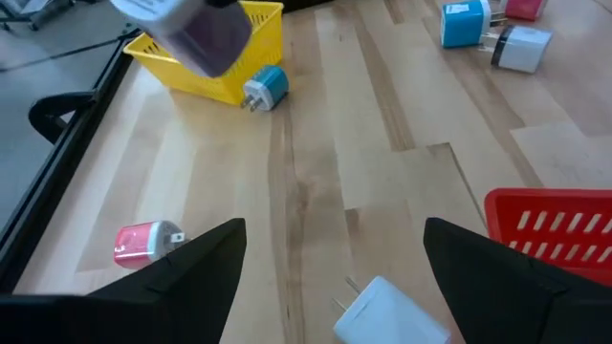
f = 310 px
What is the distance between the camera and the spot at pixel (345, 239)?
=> 21cm
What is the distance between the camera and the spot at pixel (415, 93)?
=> 27cm
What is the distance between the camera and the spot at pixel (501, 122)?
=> 23cm
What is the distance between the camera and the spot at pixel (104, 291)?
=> 6cm
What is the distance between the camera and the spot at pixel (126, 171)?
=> 30cm
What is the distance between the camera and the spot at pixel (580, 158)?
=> 20cm
